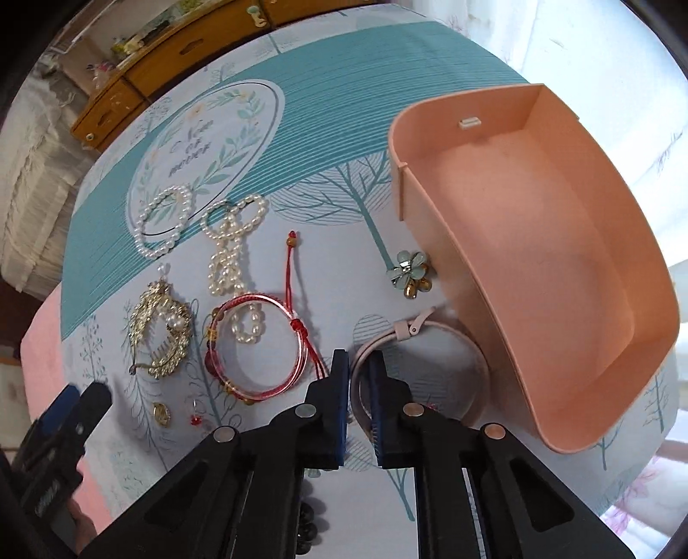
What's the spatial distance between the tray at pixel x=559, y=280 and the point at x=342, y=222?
approx. 5 in
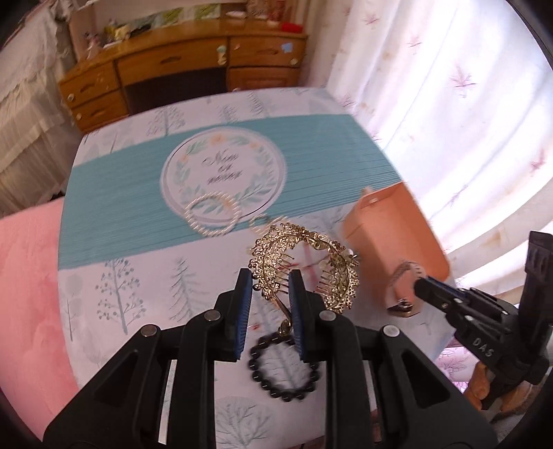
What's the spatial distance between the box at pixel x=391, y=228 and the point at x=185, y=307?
approx. 13 in
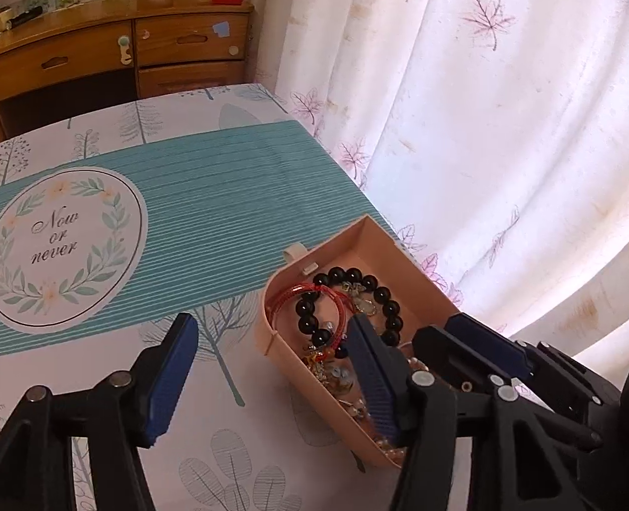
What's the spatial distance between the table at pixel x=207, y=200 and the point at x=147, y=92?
approx. 29 in
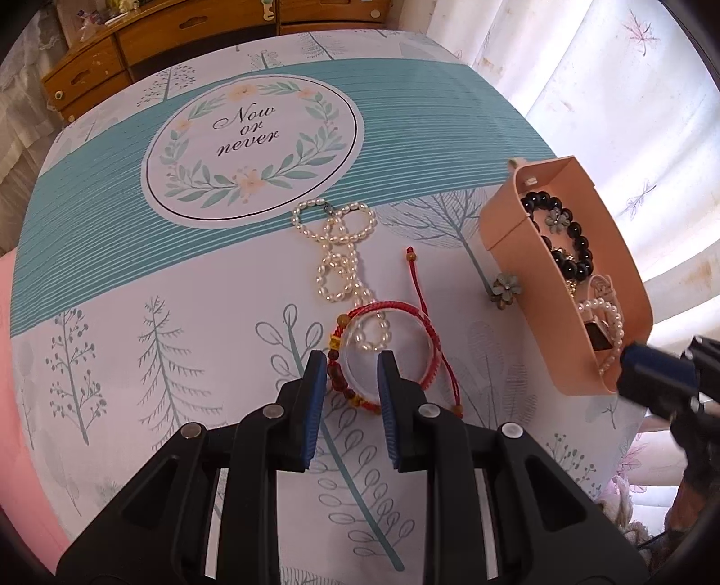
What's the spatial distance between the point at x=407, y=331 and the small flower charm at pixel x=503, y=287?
approx. 3 in
